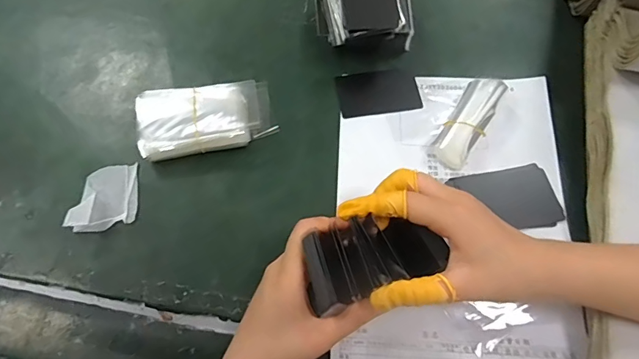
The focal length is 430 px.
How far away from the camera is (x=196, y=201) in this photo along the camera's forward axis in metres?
0.397

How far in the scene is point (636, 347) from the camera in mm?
310

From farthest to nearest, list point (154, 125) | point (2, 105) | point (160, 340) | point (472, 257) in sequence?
point (2, 105), point (154, 125), point (160, 340), point (472, 257)

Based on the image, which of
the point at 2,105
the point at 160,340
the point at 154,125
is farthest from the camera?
the point at 2,105

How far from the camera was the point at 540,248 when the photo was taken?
304 millimetres

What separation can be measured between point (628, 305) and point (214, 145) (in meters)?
0.354

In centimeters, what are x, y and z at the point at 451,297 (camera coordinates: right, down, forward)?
(8.8, 7.9, 28.6)

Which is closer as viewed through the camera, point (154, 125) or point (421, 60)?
point (154, 125)

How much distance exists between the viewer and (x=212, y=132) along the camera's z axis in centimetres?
40.4

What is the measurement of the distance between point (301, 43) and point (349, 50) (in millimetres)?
53

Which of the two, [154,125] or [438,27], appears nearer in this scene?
[154,125]

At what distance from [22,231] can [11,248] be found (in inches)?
0.67

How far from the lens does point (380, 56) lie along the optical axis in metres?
0.471

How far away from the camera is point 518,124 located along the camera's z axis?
0.432 m

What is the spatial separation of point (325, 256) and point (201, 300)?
134mm

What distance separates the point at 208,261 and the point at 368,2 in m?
0.307

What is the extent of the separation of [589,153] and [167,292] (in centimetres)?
40.8

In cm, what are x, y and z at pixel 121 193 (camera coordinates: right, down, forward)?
(-18.7, 1.3, 40.3)

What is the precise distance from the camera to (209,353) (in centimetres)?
35.5

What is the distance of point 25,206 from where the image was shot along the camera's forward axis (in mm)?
402

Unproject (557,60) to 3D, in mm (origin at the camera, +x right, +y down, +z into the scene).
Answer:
(257, -128, 462)

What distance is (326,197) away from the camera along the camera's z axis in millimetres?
403
